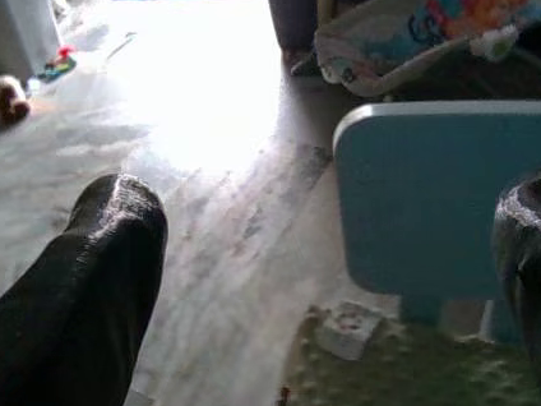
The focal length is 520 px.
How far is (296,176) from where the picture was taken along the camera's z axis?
1.272 meters

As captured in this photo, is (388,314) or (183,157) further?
(183,157)

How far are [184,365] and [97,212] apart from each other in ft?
3.004

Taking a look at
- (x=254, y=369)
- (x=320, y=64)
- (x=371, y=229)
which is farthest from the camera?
(x=320, y=64)

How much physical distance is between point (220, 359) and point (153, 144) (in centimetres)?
65.9

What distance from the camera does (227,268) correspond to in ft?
3.579

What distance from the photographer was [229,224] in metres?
1.179

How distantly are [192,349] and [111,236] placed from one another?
93.2 centimetres

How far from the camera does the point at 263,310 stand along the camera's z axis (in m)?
1.013

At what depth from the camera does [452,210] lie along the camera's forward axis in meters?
0.433

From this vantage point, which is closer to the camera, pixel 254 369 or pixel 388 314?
pixel 388 314

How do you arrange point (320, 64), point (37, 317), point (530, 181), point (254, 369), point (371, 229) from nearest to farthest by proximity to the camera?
point (37, 317)
point (530, 181)
point (371, 229)
point (254, 369)
point (320, 64)

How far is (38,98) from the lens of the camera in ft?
5.190

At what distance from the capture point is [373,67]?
4.281 ft

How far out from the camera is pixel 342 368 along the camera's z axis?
0.469m

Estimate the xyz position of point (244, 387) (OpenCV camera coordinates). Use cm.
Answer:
(-4.4, 32.0, 91.1)

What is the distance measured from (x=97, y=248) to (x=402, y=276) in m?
0.436

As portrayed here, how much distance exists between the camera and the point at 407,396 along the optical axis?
0.449 metres

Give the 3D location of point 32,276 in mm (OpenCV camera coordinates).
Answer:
(-32, 10, 72)

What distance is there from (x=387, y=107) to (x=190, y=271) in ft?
2.491

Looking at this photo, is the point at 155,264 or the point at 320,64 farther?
the point at 320,64

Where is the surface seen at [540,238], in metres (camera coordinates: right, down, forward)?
(0.043, 0.006, 0.081)

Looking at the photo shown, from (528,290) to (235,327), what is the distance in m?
0.941
